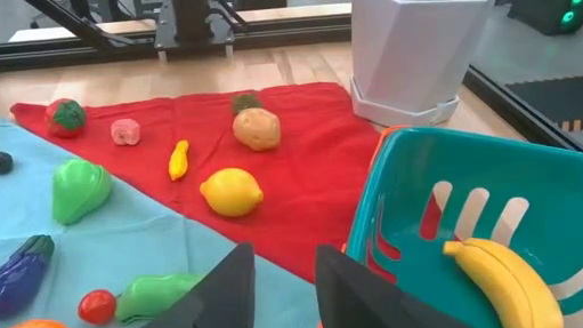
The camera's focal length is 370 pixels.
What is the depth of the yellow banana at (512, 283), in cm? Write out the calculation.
Actual size ≈ 3.6 cm
Endpoints: (489, 301), (532, 268)
Apparent size = sqrt((532 - 489)^2 + (301 - 268)^2) = 54 px
Distance = focal length * actual size / apparent size = 370 * 3.6 / 54 = 24.7 cm
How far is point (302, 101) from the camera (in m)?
0.48
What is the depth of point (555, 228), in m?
0.27
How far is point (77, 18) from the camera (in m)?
0.57
